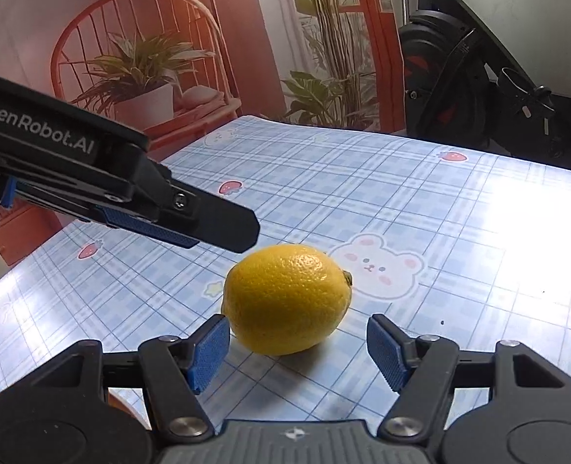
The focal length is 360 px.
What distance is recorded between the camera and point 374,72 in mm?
955

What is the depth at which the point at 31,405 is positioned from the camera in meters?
0.05

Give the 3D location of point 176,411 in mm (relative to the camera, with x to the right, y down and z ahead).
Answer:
(-21, 34, 61)

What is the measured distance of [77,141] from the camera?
0.285 ft

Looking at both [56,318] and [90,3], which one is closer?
[56,318]

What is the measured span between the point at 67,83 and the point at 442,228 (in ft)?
2.60

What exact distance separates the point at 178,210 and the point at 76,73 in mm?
769

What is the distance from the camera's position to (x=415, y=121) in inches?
44.31

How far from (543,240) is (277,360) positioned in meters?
0.19

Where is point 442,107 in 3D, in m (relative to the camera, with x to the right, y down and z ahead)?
(0.483, -0.385, 1.014)

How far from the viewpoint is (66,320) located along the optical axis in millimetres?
258

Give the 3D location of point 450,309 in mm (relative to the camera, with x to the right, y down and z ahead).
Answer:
(93, 44, 191)

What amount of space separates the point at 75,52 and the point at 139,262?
62.9cm

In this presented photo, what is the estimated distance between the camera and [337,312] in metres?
0.17

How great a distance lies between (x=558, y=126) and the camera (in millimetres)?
681

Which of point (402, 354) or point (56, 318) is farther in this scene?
point (56, 318)

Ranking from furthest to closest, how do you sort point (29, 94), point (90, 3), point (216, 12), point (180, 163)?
point (216, 12), point (90, 3), point (180, 163), point (29, 94)

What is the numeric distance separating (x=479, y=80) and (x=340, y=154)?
2.461ft

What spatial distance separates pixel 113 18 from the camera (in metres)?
0.64

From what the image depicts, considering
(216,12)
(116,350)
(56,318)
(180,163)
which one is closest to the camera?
(116,350)

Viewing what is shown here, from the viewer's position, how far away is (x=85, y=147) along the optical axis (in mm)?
88

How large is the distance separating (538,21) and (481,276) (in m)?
1.12

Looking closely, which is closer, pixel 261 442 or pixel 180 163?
pixel 261 442
